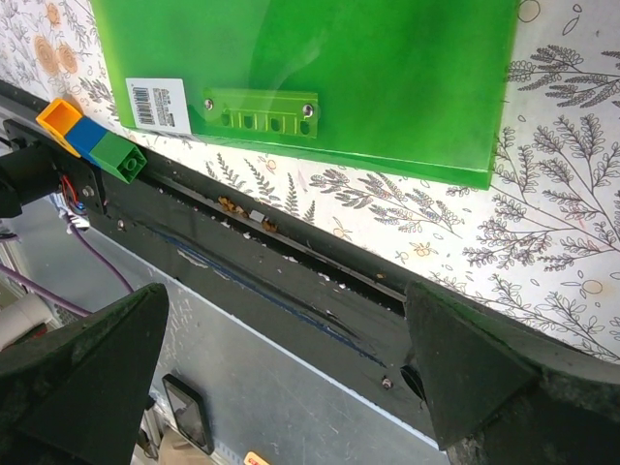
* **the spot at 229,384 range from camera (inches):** 21.7
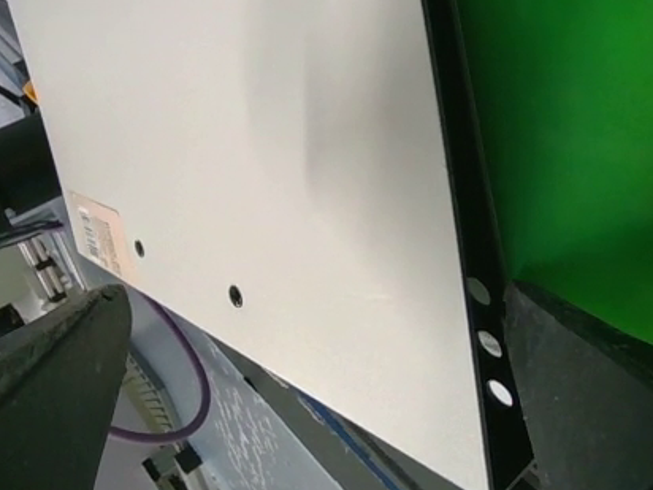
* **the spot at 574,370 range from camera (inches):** 4.2
